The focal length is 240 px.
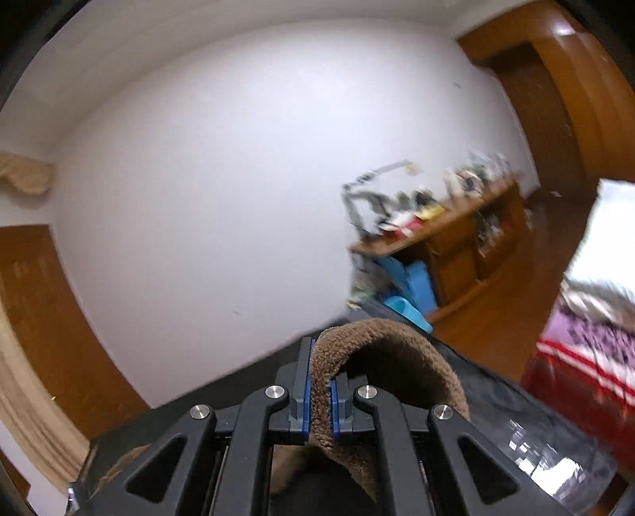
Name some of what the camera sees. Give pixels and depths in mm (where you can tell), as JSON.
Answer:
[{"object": "wooden desk", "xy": [456, 237], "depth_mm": 1512}, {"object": "brown fleece", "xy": [397, 353]}]

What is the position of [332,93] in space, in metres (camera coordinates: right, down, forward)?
(0.099, -1.539, 1.619)

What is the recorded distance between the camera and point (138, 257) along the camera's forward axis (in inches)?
58.19

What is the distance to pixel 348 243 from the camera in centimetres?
186.6

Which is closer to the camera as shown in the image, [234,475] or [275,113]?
[234,475]

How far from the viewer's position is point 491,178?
1786 millimetres

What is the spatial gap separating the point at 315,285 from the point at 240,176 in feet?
3.28

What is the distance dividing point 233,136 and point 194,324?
4.762 ft

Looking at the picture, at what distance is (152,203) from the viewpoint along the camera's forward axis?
1.45 meters

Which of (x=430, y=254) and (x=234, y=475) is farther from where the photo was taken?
(x=430, y=254)

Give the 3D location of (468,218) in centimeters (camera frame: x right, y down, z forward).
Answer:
(107.5, -43.1, 151.3)

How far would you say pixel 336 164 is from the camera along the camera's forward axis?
1.74m

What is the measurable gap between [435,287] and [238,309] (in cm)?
141.1

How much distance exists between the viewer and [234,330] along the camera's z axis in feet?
5.74

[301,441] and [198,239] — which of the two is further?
[198,239]

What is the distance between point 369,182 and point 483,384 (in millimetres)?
1800

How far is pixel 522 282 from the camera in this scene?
4.411ft

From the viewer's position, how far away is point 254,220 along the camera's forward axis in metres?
1.68
